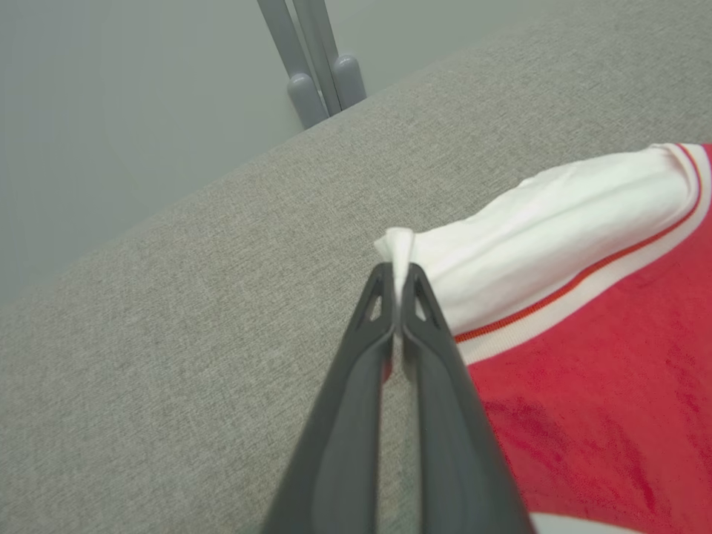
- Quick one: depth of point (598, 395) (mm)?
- Approximately 136 mm
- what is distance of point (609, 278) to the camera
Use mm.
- Approximately 161 mm
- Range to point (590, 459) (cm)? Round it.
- Approximately 13 cm
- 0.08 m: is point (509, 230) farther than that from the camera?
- Yep
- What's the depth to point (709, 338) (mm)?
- Approximately 140 mm
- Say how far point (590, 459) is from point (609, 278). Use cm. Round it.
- Approximately 8 cm
